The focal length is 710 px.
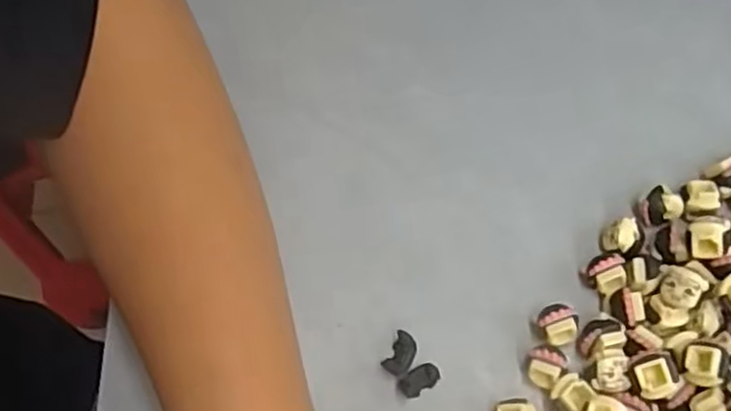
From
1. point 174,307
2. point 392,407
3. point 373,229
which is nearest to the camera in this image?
point 174,307

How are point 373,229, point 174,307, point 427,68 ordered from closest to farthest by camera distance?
point 174,307 → point 373,229 → point 427,68

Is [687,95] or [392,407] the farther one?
[687,95]

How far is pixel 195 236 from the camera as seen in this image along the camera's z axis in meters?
0.24

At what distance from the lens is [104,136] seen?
24.7 centimetres

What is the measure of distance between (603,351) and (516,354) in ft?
0.11

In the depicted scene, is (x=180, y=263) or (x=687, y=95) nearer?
(x=180, y=263)

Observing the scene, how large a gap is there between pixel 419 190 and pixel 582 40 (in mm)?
114

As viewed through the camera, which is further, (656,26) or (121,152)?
(656,26)

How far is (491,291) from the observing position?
281mm

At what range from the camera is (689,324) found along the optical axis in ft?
0.83

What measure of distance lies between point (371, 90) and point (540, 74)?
7.8cm

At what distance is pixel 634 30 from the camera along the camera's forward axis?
1.100 ft

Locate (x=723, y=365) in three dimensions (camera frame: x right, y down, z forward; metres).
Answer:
(0.125, 0.056, 0.235)

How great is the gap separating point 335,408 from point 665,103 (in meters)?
0.20

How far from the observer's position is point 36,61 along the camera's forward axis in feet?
0.81

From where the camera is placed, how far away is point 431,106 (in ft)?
1.04

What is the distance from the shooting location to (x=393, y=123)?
1.035 ft

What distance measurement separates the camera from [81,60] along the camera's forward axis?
10.03 inches

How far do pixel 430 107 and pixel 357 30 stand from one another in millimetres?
53

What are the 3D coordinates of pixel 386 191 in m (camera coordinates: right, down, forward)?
(0.009, -0.006, 0.303)

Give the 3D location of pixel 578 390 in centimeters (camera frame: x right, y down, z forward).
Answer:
(7.6, 6.6, 24.5)

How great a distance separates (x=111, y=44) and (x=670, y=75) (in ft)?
0.78
